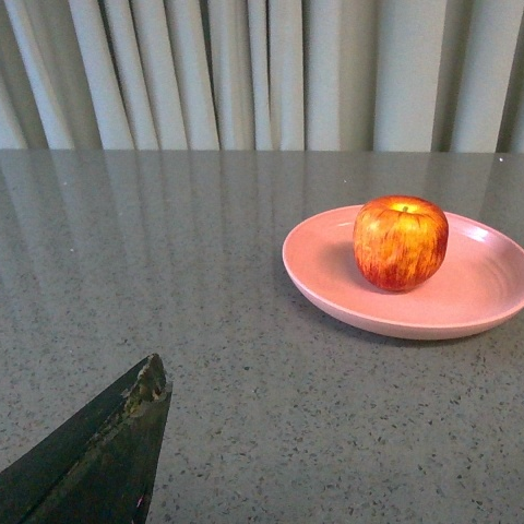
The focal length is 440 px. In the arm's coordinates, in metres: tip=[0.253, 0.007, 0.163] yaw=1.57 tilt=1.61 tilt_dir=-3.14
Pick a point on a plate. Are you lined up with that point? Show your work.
Plate: pixel (487, 285)
Spot straight below the gripper: below the picture
Error right in the picture ~ 0.138 m
Error up in the picture ~ 0.212 m
Picture right, in the arm's axes = (cos(yaw), sin(yaw)) = (cos(1.57), sin(1.57)) = (0.001, 1.000)
Picture up, in the arm's axes = (-sin(yaw), cos(yaw)) = (-1.000, 0.001)
Move = error right * picture right + error up * picture up = 0.138 * (0.001, 1.000) + 0.212 * (-1.000, 0.001) = (-0.212, 0.138) m
Goal = tip + move = (0.253, 0.007) + (-0.212, 0.138) = (0.041, 0.145) m
Length of the move = sqrt((-0.212)**2 + 0.138**2) = 0.253 m
Lined up (within 0.02 m)? 0.253 >= 0.02, so no
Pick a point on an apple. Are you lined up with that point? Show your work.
Apple: pixel (402, 242)
Spot straight below the gripper: below the picture
Error right in the picture ~ 0.060 m
Error up in the picture ~ 0.188 m
Picture right, in the arm's axes = (cos(yaw), sin(yaw)) = (cos(1.57), sin(1.57)) = (0.001, 1.000)
Picture up, in the arm's axes = (-sin(yaw), cos(yaw)) = (-1.000, 0.001)
Move = error right * picture right + error up * picture up = 0.060 * (0.001, 1.000) + 0.188 * (-1.000, 0.001) = (-0.188, 0.060) m
Goal = tip + move = (0.253, 0.007) + (-0.188, 0.060) = (0.065, 0.067) m
Length of the move = sqrt((-0.188)**2 + 0.060**2) = 0.197 m
Lined up (within 0.02 m)? 0.197 >= 0.02, so no
